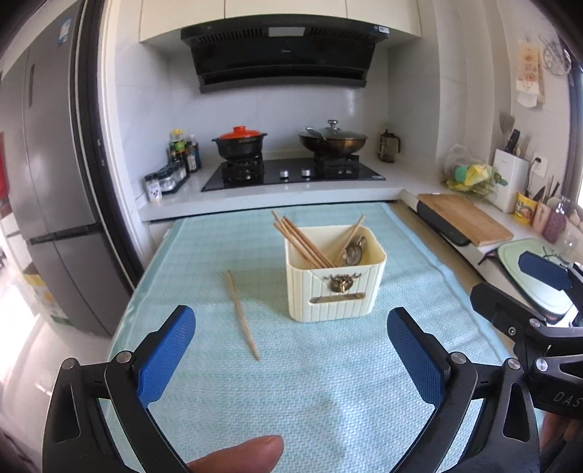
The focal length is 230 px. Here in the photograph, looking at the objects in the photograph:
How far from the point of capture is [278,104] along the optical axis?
1102 mm

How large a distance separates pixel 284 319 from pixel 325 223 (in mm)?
370

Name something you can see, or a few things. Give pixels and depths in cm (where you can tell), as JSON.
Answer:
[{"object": "pale blue mat", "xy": [310, 387], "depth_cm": 28.0}, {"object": "cream ribbed utensil box", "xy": [335, 285], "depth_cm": 34.2}, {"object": "grey fridge", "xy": [53, 190]}]

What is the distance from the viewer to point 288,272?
1.123 ft

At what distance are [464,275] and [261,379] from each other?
20.72 inches

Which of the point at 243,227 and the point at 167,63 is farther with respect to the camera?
the point at 167,63

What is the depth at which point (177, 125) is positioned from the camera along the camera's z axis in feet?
3.50

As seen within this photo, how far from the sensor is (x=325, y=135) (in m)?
0.86

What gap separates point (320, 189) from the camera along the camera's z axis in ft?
2.59

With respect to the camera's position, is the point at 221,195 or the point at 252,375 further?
the point at 221,195

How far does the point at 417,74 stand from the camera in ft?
2.56

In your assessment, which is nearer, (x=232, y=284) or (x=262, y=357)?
(x=262, y=357)

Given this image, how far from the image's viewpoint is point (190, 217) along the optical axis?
763 mm

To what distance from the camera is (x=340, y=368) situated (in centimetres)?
30.6

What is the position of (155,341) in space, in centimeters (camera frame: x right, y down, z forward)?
(-5.4, 4.1, 7.3)

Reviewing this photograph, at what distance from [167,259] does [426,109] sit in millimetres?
1189

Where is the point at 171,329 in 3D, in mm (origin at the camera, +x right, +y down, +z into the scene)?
(-51, 40, 83)

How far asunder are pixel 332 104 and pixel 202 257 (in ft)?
3.53
